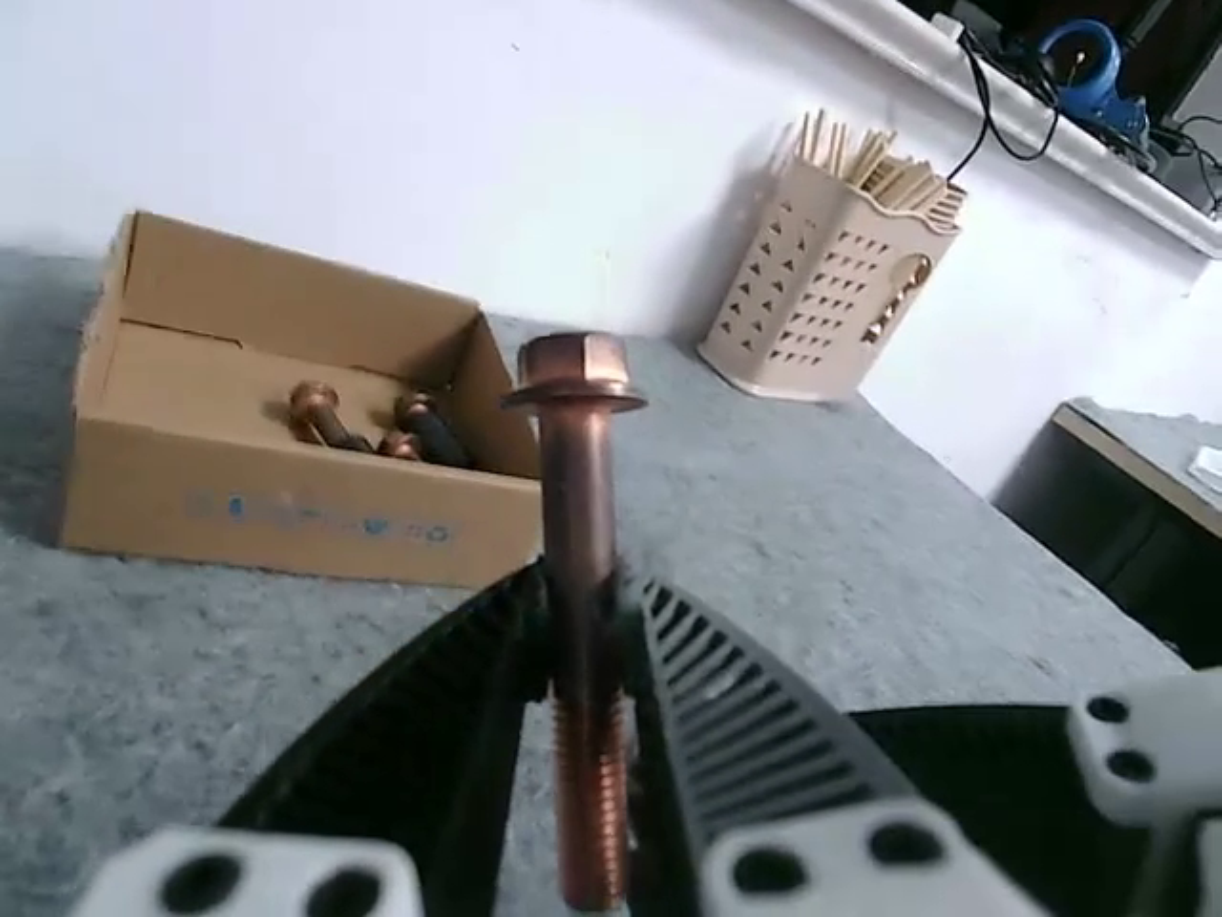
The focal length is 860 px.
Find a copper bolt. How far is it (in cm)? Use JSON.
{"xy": [577, 629], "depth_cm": 11.7}
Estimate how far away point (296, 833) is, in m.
0.08
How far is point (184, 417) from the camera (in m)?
0.33
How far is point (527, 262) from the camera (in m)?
0.55
